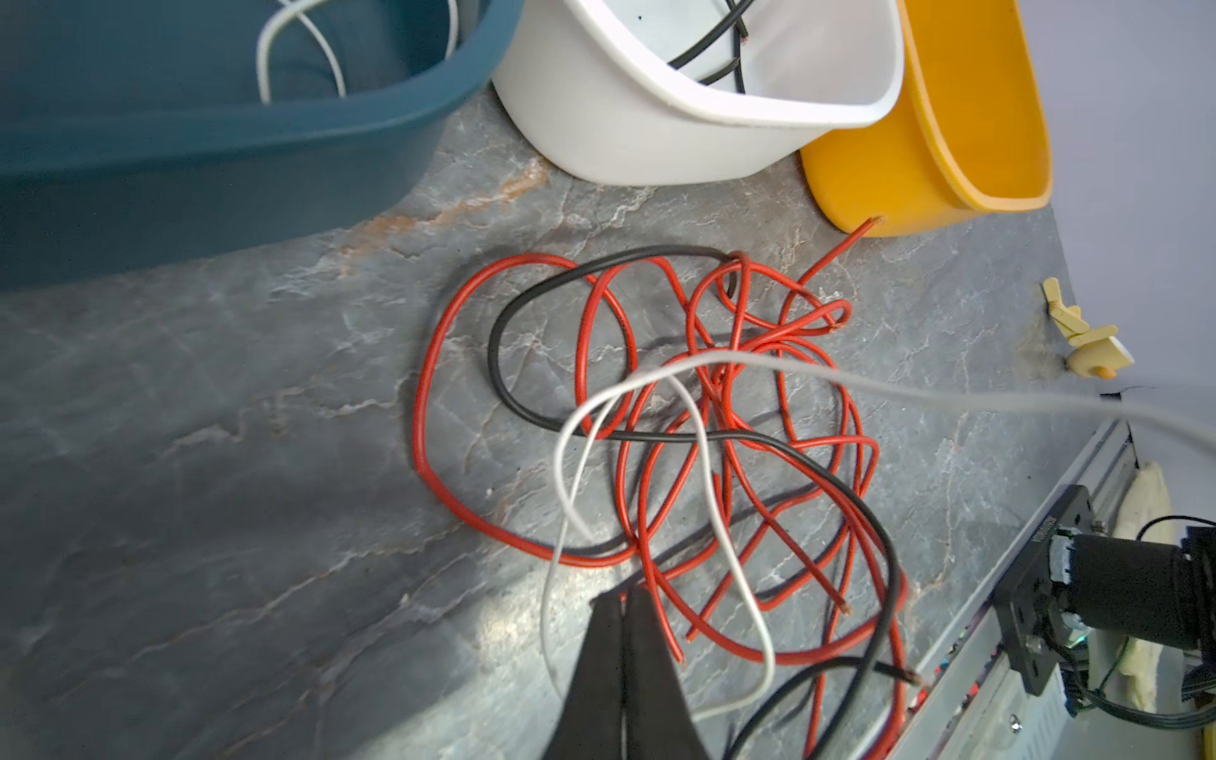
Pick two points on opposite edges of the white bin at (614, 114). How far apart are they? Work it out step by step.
Real size ~ 14.5 cm
Edge pixels: (498, 92), (898, 92)
Apparent size = 898 - 498 = 400 px
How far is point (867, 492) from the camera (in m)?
0.22
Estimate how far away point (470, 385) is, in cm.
13.4
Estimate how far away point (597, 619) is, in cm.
8.1
